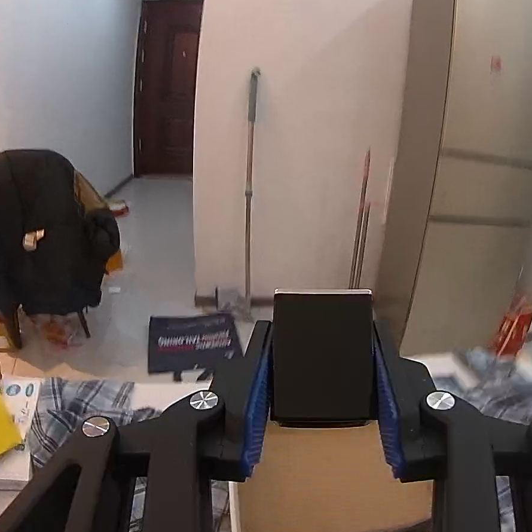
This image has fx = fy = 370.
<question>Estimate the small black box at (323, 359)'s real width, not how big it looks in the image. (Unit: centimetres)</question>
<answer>2.9 centimetres</answer>
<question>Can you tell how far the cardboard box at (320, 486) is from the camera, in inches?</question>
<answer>12.8 inches</answer>
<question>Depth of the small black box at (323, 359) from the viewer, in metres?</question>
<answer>0.099 metres</answer>
